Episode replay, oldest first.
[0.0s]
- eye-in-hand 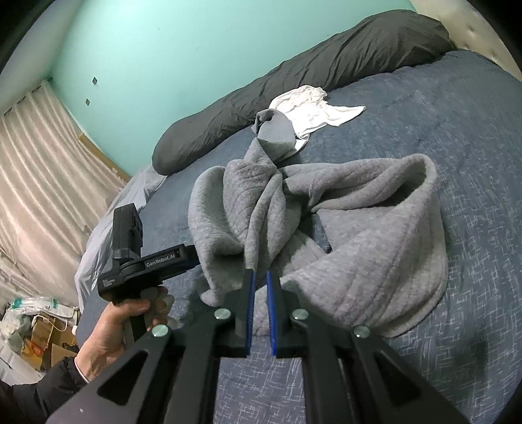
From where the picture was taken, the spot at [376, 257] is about 9.9 centimetres away.
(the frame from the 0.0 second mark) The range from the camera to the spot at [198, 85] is 99.0 centimetres.
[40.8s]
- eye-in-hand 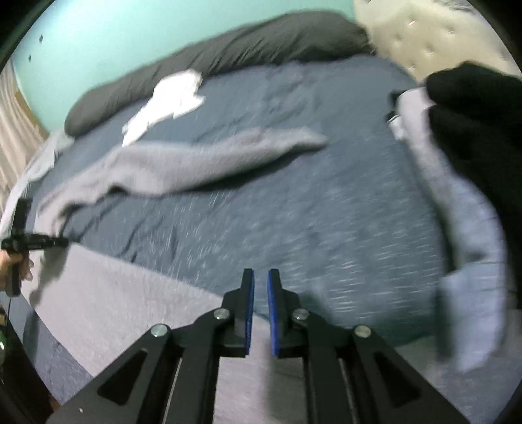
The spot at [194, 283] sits 20.1 centimetres from the camera.
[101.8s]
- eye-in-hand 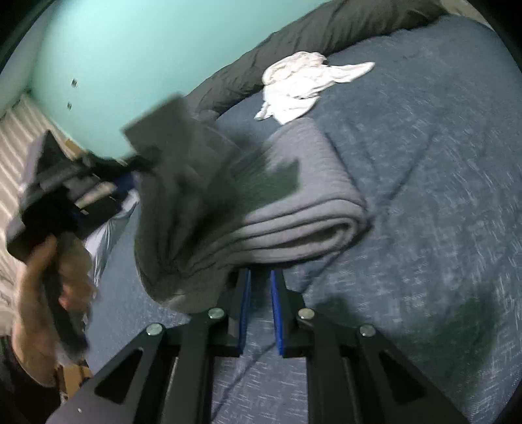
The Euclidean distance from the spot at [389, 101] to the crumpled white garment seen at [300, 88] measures 29.4 centimetres.
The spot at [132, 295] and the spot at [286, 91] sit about 69.5 centimetres from each other.
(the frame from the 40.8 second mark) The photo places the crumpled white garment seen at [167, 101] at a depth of 59.2 centimetres.
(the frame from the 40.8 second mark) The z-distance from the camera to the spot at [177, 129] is 43.9 centimetres.
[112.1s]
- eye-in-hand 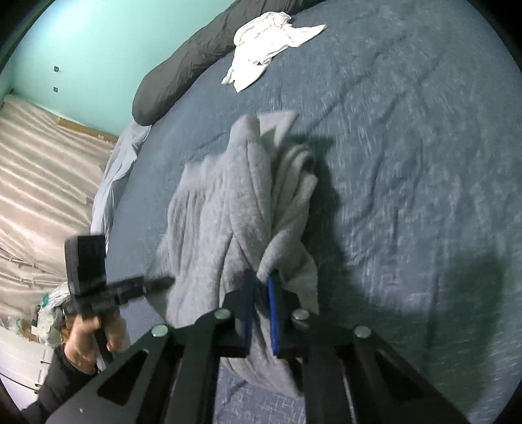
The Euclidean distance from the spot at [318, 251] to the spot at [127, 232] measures 76.5 centimetres.
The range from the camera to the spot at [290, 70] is 30.8 centimetres.
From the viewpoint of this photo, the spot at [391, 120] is 16.1 centimetres away.
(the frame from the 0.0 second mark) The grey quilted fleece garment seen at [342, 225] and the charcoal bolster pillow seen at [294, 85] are 74.1 centimetres apart.
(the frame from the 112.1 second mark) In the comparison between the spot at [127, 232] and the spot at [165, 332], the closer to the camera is the spot at [165, 332].
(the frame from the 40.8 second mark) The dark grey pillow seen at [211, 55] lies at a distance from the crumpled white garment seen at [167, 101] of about 29.3 centimetres.
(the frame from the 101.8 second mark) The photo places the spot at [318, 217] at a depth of 16.4 centimetres.
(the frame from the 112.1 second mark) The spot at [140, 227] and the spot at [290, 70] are 60.4 centimetres apart.
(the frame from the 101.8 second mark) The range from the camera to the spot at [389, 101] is 22.8 centimetres.
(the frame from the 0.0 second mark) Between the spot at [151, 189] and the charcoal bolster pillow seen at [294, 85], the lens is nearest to the charcoal bolster pillow seen at [294, 85].
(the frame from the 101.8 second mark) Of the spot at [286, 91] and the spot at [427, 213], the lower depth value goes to the spot at [427, 213].
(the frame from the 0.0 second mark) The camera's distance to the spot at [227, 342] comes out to 6.9 centimetres.
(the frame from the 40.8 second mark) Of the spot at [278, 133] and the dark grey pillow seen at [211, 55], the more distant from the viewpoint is the dark grey pillow seen at [211, 55].
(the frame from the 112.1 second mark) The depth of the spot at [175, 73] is 70.2 centimetres.
